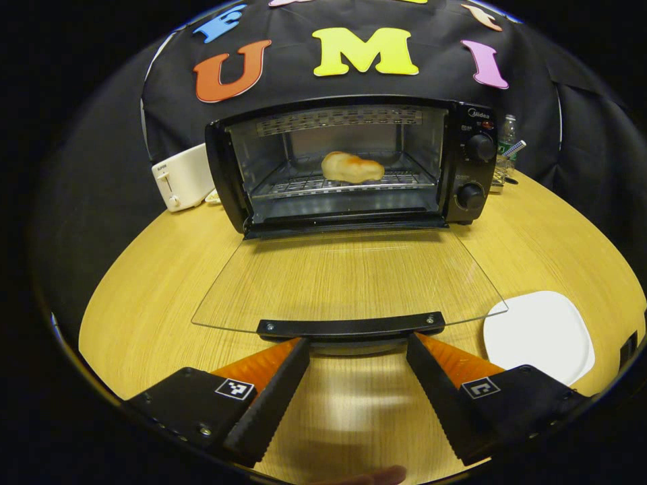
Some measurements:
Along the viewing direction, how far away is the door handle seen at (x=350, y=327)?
13.9 centimeters
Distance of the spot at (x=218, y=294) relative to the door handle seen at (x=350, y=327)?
16.1 centimeters
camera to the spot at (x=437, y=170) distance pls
20.2 centimeters
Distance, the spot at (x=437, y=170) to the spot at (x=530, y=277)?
17.9 centimeters
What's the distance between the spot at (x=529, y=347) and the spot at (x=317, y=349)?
17.5 centimeters
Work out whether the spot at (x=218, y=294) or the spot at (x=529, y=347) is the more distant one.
the spot at (x=218, y=294)
